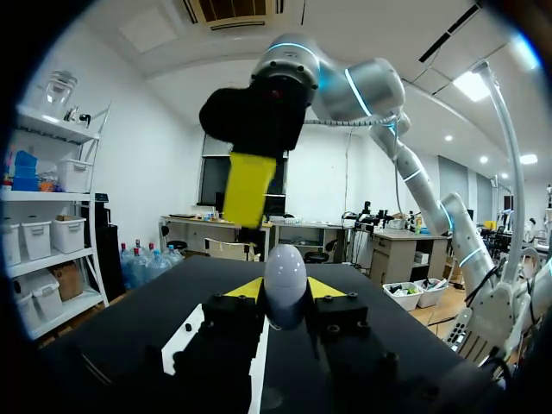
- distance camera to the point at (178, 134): 8.2 ft
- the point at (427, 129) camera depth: 7.0 ft
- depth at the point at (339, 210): 9.8 ft
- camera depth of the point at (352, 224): 8.3 ft
